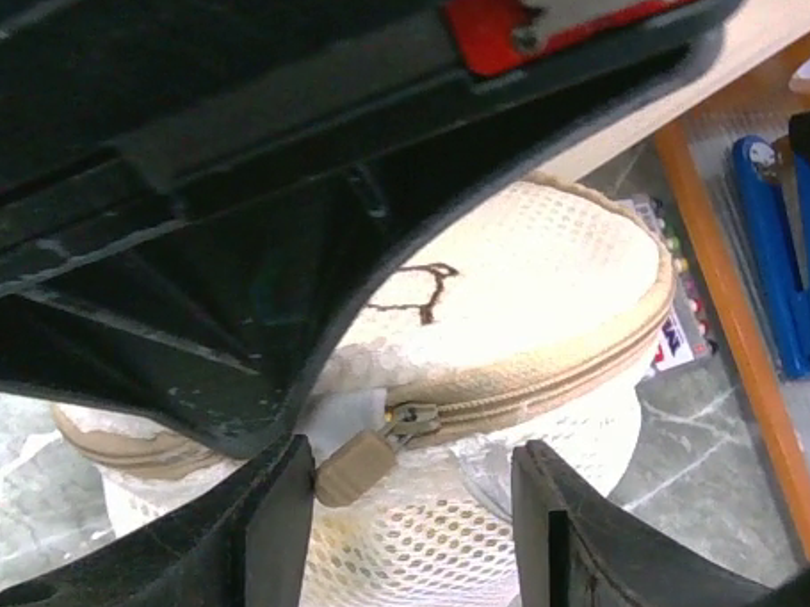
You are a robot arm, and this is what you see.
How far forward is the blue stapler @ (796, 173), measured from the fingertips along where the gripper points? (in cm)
28.5 cm
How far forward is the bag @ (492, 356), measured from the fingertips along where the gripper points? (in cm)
2.1 cm
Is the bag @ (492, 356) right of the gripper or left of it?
Right
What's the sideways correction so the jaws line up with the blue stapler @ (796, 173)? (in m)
Right: 0.208 m
